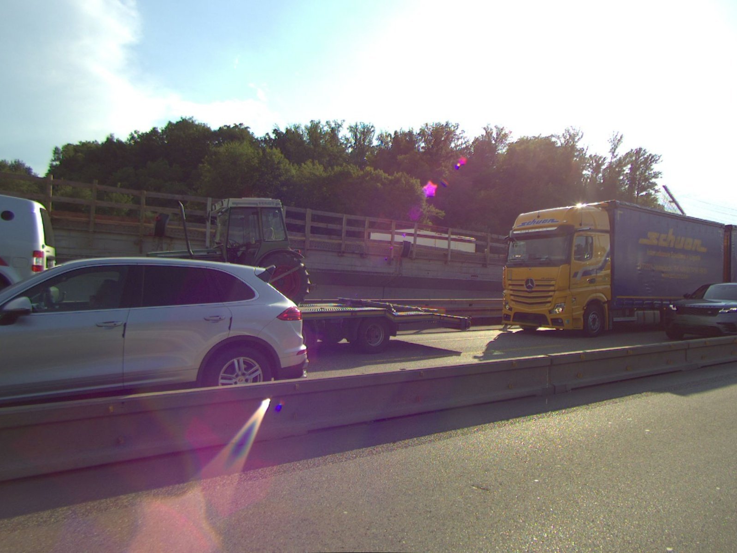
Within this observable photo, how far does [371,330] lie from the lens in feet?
31.4

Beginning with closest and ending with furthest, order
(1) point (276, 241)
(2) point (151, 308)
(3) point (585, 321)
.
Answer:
(2) point (151, 308), (1) point (276, 241), (3) point (585, 321)

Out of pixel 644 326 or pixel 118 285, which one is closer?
pixel 118 285

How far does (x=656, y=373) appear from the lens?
24.5 ft

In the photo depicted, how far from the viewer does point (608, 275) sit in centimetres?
1410

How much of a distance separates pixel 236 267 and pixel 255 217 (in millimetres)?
3721

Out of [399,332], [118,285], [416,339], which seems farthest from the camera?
[399,332]

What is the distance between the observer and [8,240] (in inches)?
256

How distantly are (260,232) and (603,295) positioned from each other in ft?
35.3

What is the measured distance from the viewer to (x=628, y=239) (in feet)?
48.0

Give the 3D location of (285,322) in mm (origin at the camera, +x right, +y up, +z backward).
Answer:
(-985, -529, -5359)

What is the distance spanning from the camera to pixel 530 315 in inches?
543

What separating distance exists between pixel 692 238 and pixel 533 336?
9348 millimetres

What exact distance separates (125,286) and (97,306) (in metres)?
0.53

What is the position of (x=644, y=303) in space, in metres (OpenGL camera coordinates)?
(9.59, -0.91, -15.83)

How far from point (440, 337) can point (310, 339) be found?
22.0ft

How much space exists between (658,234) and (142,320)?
16.7m

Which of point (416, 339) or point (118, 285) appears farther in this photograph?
point (416, 339)

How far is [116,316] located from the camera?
14.6ft

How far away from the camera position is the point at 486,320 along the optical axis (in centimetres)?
1772

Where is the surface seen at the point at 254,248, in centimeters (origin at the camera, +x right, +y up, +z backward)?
(-225, 54, -896)

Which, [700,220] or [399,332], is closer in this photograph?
[399,332]

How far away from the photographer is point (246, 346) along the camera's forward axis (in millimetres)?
5162
